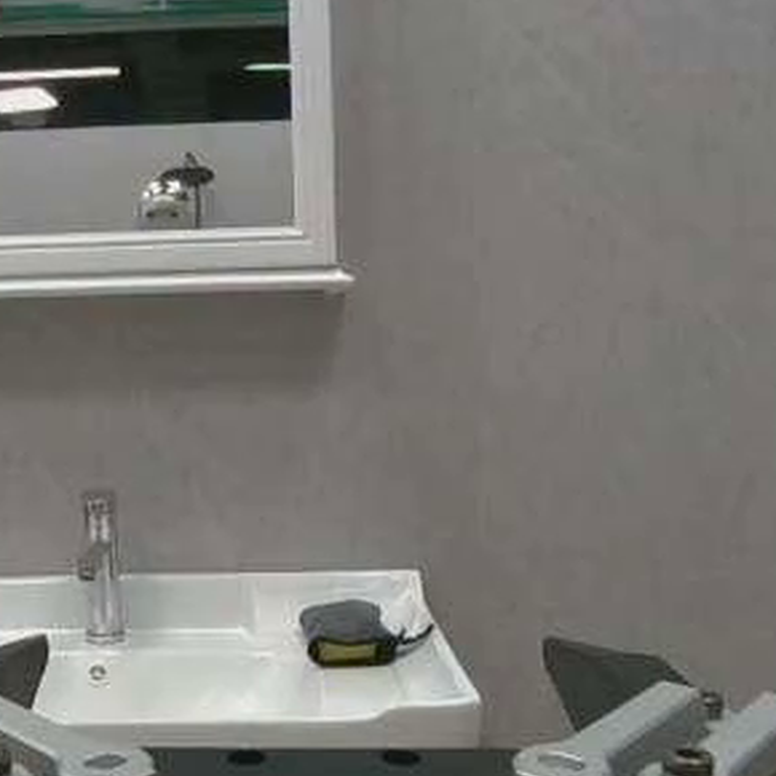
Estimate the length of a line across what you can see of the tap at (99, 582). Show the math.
Actual size ≈ 19.7 cm
Endpoints: (92, 490), (104, 642)
Size in the image = √((104 - 92)² + (642 - 490)²) = 152 px
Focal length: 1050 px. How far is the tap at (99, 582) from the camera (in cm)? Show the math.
Depth = focal length × actual size / size in the image = 1050 × 19.7 / 152 = 136.1 cm
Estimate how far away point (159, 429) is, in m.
1.391
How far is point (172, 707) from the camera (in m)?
1.263
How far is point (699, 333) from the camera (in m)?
1.362
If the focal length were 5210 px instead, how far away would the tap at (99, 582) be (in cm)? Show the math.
Depth = focal length × actual size / size in the image = 5210 × 19.7 / 152 = 675.2 cm
